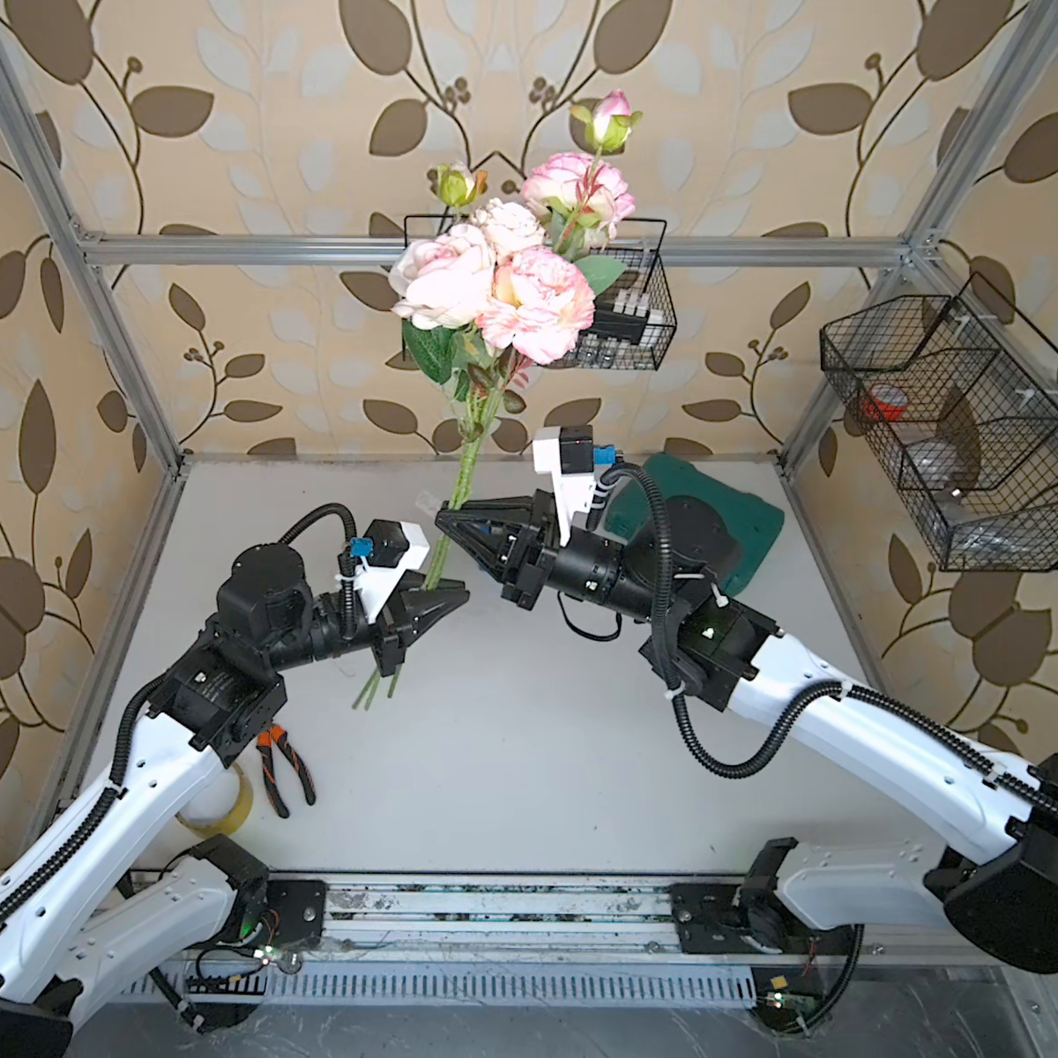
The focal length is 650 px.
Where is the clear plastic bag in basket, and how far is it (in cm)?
(935, 464), 81.1 cm
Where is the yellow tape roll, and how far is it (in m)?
(234, 819), 0.805 m
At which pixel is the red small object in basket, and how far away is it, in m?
(871, 406), 0.835 m
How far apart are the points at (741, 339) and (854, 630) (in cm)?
50.5
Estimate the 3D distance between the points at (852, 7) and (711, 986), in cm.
110.6
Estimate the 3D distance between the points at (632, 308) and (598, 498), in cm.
41.9
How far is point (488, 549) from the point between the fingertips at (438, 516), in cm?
5.4
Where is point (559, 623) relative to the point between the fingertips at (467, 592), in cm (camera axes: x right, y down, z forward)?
8.3, 2.5, -3.4
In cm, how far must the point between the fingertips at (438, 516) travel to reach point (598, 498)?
13.6
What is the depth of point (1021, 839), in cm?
39.7
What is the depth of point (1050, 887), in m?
0.376
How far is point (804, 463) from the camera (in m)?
1.234
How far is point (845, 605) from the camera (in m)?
1.080
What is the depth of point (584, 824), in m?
0.819
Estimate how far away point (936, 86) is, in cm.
79.0
